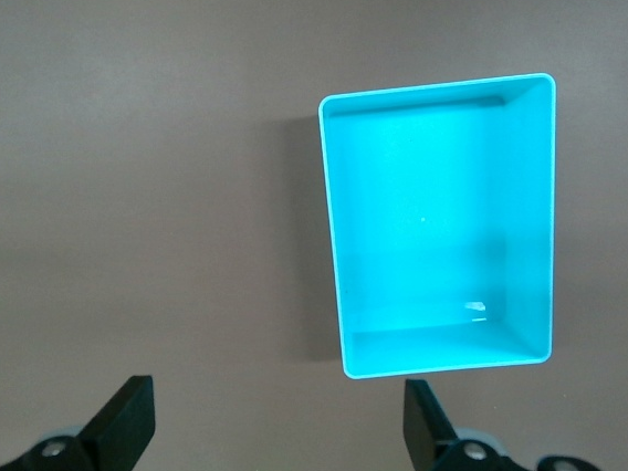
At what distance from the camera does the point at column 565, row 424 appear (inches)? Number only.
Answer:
24.4
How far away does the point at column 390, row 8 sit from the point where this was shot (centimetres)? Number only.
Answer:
51.0
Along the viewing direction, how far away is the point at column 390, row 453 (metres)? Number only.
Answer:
0.635
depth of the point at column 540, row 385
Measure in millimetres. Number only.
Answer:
608
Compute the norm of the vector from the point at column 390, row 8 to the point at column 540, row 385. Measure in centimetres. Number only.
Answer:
54.7
